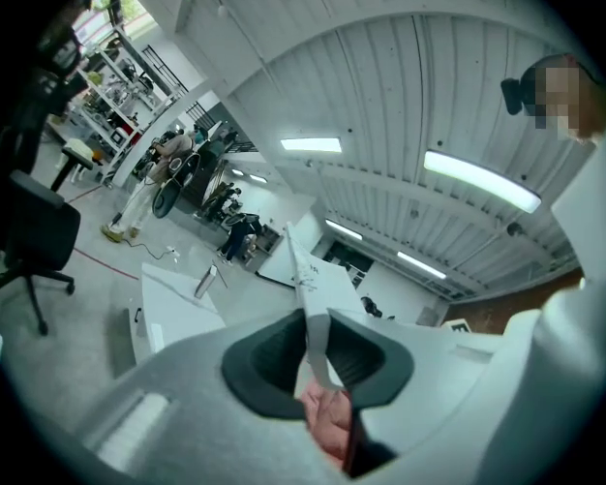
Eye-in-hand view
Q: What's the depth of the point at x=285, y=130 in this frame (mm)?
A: Looks like 2447 mm.
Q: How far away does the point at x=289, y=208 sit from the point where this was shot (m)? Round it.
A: It's 4.16 m away.
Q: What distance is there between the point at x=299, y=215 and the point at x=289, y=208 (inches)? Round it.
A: The distance is about 16 in.
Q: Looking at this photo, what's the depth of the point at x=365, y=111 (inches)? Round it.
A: I'd estimate 51 in.
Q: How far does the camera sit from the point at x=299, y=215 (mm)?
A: The depth is 3981 mm.
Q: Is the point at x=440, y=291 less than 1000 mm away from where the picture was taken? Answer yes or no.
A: No
